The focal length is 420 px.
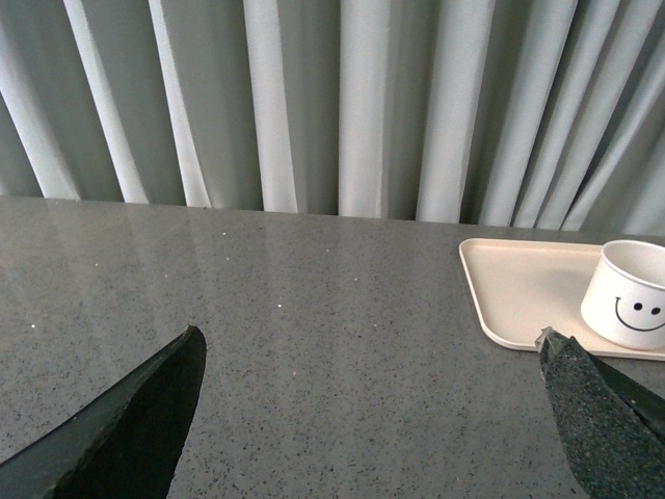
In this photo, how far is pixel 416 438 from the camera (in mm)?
344

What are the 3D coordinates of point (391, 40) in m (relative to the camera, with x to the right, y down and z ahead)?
(0.077, -0.278, 0.532)

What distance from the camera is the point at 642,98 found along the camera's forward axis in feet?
1.785

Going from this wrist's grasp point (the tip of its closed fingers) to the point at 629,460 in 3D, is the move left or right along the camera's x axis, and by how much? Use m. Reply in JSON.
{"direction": "right", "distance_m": 0.044}

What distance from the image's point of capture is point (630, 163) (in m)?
0.616

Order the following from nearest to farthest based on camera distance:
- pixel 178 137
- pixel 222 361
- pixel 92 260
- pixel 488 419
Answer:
pixel 488 419 → pixel 222 361 → pixel 92 260 → pixel 178 137

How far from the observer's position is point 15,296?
0.507m

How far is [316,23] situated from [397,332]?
421 millimetres

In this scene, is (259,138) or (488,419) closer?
(488,419)

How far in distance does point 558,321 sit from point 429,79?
36.7cm

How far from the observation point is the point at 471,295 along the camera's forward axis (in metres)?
0.509

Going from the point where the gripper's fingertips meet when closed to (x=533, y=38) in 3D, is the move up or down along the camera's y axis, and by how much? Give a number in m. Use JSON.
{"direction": "up", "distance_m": 0.297}

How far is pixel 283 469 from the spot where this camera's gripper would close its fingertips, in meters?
0.265

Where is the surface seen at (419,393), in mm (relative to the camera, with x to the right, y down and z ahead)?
(81, 127, 382)

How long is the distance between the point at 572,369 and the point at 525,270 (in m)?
0.518

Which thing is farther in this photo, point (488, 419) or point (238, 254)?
point (238, 254)

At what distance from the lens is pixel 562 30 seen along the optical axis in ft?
1.640

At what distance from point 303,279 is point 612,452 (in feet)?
1.543

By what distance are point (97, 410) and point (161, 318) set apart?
17.00 inches

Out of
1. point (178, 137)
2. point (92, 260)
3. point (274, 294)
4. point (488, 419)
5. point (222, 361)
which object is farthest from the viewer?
point (178, 137)

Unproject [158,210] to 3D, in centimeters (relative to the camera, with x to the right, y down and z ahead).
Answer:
(-29.7, -7.8, 71.0)

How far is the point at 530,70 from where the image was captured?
21.19 inches

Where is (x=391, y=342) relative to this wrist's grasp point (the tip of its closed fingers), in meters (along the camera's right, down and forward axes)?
(0.054, 0.070, 0.337)

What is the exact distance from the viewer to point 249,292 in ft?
1.684

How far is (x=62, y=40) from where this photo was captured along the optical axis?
61.2 cm

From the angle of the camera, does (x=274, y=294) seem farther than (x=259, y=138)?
No

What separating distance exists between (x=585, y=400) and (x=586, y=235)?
671 millimetres
